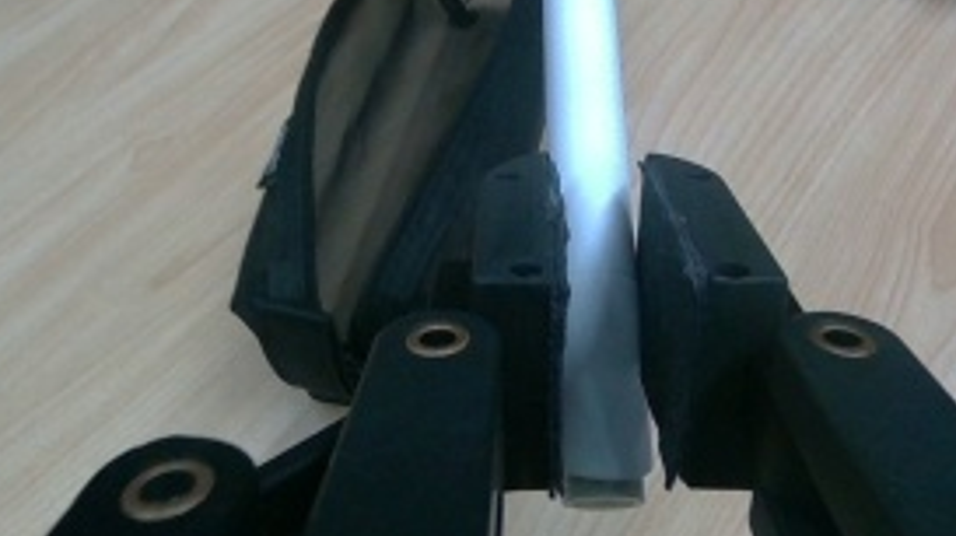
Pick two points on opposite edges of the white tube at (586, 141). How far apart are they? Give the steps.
Physical span ≈ 1.2 cm
Edges: (551, 143), (625, 140)
Span in pixels = sqrt((625 - 551)^2 + (143 - 140)^2) = 74 px
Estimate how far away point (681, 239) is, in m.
0.083
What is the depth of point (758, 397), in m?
0.079
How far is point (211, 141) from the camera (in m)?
0.317
